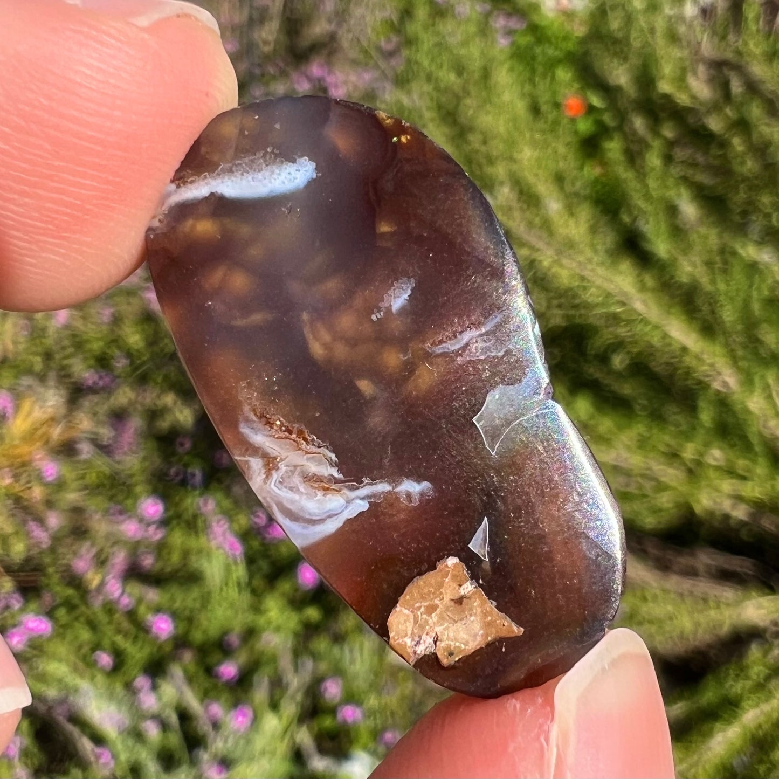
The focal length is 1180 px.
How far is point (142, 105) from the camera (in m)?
0.07
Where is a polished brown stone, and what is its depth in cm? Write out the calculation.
Position in the image: (390, 387)
Edge pixels: (231, 111), (549, 677)
Size in pixels = √((549 − 231)² + (677 − 111)²) = 649 px
True size ≈ 3.5 cm
Distance = focal length × true size ÷ size in pixels = 1180 × 3.5 ÷ 649 = 6.4 cm
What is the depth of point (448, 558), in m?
0.06
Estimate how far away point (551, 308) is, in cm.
8.0
